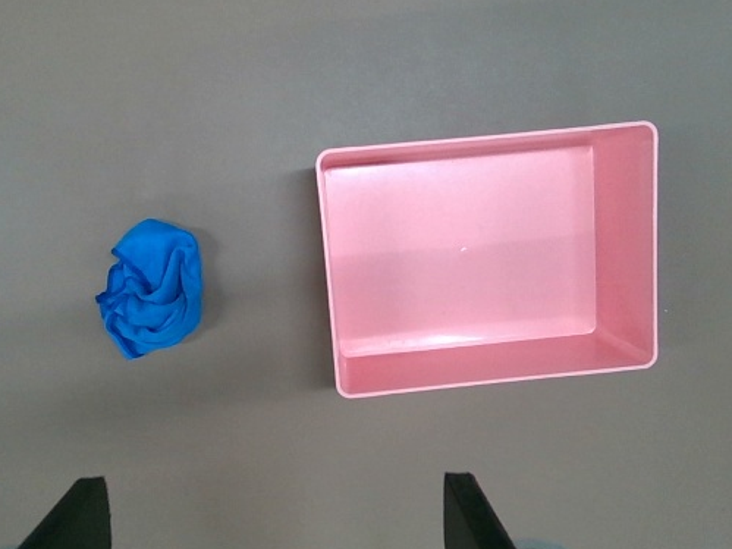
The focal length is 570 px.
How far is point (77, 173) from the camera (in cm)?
61.3
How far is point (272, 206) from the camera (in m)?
0.622
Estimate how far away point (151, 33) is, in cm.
59.0
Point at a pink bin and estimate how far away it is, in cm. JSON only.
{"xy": [492, 260], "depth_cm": 63.1}
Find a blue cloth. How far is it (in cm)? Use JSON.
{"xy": [150, 304], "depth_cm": 58.6}
